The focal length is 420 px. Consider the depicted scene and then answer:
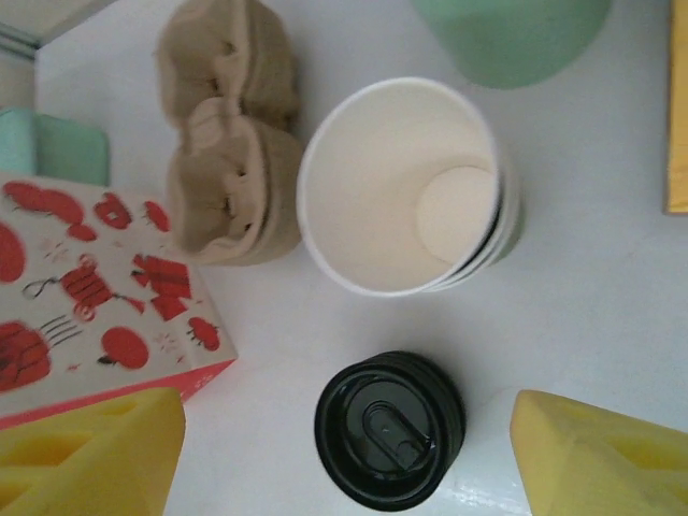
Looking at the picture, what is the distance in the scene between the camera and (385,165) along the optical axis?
23.2cm

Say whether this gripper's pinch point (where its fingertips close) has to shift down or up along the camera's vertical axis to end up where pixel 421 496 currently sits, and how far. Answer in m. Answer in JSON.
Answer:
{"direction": "down", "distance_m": 0.108}

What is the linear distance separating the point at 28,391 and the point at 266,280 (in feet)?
0.638

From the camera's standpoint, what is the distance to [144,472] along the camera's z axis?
7.8cm

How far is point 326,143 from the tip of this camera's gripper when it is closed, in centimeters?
14.1

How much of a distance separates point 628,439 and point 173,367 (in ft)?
1.144

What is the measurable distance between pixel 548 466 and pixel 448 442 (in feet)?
0.600

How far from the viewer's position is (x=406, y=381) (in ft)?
0.855

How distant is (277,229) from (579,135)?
0.663 ft

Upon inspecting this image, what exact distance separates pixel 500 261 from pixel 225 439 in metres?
0.320

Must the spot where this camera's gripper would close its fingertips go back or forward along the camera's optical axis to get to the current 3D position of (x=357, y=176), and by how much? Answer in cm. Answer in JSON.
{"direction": "forward", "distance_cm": 12.7}

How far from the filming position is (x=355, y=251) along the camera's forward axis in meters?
0.218

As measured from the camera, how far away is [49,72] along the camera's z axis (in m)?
0.641

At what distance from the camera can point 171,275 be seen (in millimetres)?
417

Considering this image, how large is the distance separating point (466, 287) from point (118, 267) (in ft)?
0.974

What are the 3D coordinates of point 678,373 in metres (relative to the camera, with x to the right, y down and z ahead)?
(0.187, 0.064, 0.232)

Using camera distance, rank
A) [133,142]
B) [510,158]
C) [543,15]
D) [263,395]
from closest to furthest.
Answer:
[543,15] → [510,158] → [263,395] → [133,142]

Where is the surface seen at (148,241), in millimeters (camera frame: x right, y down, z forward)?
(-194, -17, 424)

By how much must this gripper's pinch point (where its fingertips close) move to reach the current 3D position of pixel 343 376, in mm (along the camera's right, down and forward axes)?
(0, 45, 185)

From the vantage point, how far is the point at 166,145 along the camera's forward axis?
0.482 metres

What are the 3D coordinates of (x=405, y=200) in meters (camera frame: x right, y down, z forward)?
(0.042, -0.038, 0.277)

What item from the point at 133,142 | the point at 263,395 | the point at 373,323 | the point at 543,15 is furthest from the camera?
the point at 133,142

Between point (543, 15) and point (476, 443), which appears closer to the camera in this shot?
point (543, 15)

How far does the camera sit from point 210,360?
387mm

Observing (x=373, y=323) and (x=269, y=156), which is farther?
(x=373, y=323)

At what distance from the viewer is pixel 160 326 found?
0.371m
